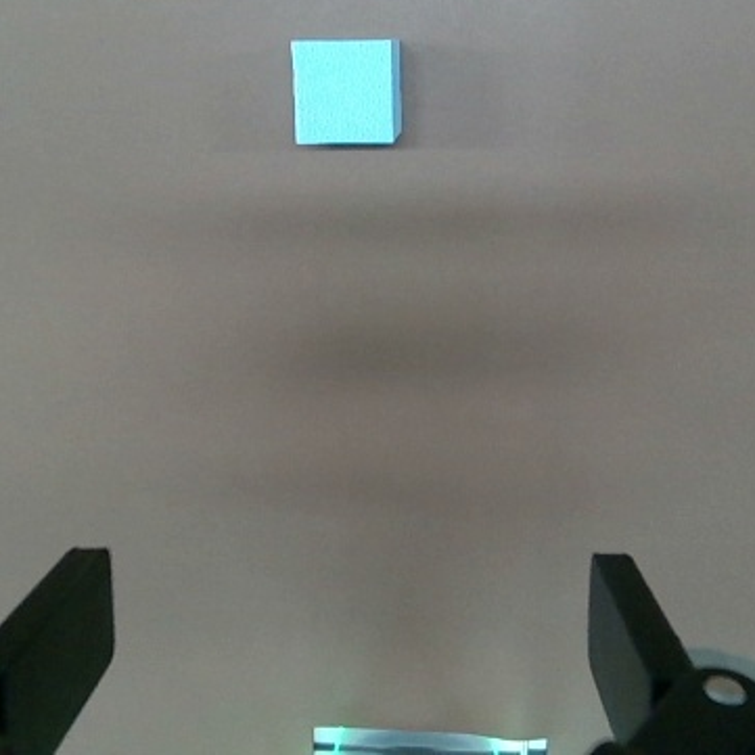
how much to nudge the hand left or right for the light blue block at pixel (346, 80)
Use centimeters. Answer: 2.6 cm left
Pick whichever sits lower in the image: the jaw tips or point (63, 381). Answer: the jaw tips
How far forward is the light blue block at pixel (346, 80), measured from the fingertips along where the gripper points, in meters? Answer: 0.330 m
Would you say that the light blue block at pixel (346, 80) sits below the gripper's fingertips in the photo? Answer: no
